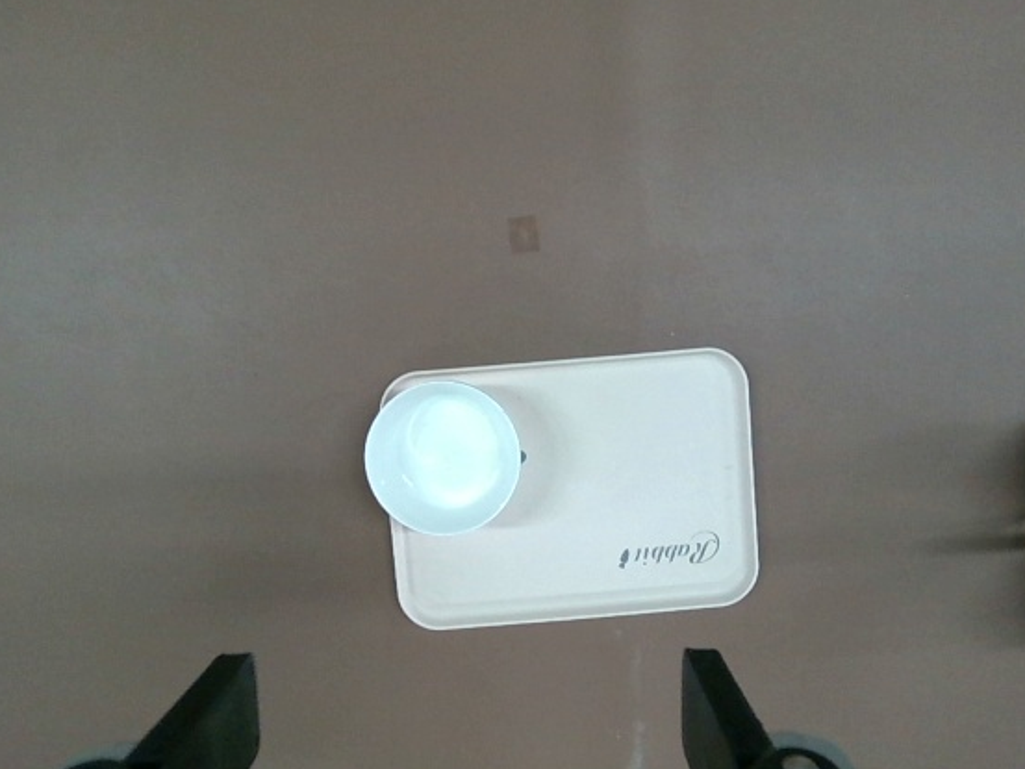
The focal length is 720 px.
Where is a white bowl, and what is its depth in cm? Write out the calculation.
Position in the image: (443, 445)
Endpoints: (366, 458), (519, 458)
Size in the image = 519 - 366 = 153 px
Actual size ≈ 12.0 cm
Distance = focal length × actual size / size in the image = 720 × 12.0 / 153 = 56.5 cm
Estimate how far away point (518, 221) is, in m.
0.590
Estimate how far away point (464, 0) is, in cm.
57.7
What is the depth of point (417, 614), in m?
0.612
